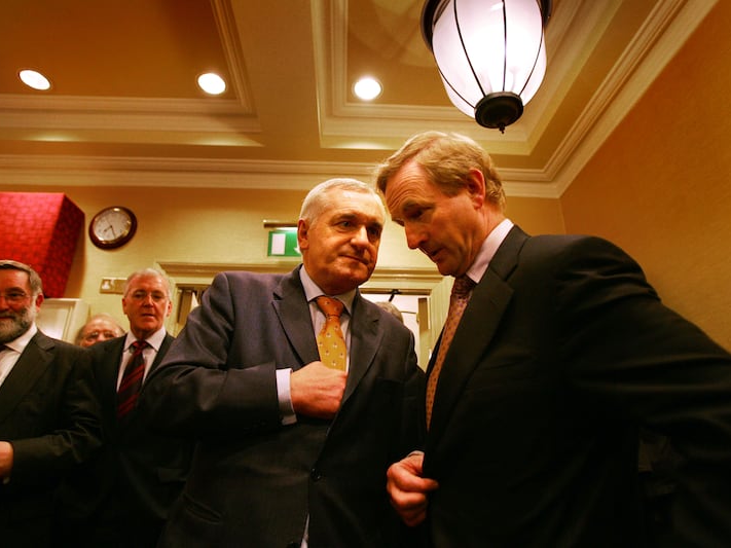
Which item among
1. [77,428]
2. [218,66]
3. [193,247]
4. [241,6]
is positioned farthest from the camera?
[193,247]

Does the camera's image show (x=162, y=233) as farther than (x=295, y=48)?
Yes

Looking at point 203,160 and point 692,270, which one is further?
point 203,160

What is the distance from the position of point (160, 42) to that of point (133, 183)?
1.46 metres

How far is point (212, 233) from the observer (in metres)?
3.84

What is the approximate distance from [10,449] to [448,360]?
5.94 feet

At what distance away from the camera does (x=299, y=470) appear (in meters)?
1.02

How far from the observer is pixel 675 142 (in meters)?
2.51

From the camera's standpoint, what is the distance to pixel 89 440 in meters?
1.86

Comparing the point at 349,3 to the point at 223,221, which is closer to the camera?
the point at 349,3

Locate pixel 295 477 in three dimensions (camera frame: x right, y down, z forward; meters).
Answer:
(-0.17, 0.49, 1.00)

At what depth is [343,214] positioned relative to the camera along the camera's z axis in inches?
55.0

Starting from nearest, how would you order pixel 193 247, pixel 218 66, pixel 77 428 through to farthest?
pixel 77 428 → pixel 218 66 → pixel 193 247

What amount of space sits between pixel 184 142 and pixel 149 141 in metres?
0.30

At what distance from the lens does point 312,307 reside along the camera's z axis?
134 cm

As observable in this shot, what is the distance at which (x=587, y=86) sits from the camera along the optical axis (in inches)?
118

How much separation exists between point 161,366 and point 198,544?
420mm

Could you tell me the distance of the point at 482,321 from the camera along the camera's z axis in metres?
0.90

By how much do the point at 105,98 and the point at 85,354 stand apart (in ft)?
8.17

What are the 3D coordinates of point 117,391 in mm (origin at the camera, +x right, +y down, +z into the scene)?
(-1350, 639, 2256)

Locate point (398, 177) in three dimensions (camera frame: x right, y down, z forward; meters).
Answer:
(0.10, -0.30, 1.32)

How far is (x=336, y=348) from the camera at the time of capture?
4.12 feet

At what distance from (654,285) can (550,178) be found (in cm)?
165
